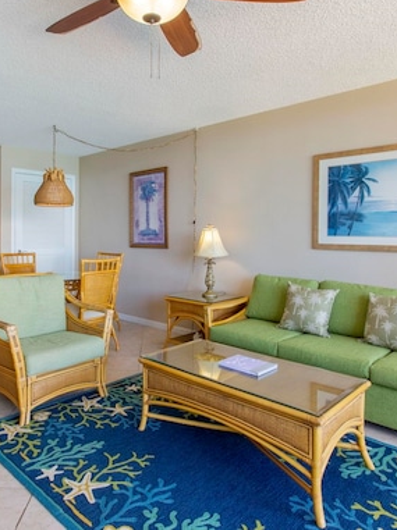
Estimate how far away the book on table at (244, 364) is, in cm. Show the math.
Opposite edges: (223, 359), (273, 372)
Physical size ≈ 29.8 cm
Size in the image = √((273 − 223)² + (372 − 359)²) = 52 px
Focal length ≈ 400 px
Distance = focal length × physical size / size in the image = 400 × 29.8 / 52 = 229.2 cm
